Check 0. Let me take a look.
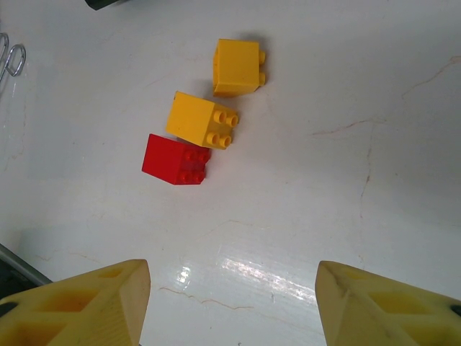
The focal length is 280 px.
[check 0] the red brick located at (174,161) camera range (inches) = 8.3
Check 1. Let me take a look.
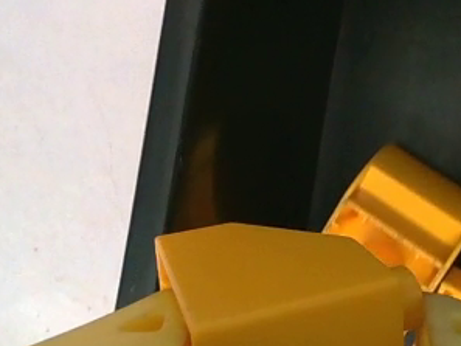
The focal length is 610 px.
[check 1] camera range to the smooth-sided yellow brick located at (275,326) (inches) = 2.9
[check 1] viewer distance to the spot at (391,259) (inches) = 6.1
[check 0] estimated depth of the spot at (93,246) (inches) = 12.4
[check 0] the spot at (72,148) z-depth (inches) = 13.4
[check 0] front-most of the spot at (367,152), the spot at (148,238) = spot at (367,152)
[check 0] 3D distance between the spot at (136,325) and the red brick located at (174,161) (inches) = 5.4
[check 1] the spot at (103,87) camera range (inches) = 8.8
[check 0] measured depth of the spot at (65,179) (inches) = 13.7
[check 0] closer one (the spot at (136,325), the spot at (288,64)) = spot at (136,325)
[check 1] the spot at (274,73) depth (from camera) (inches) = 5.9
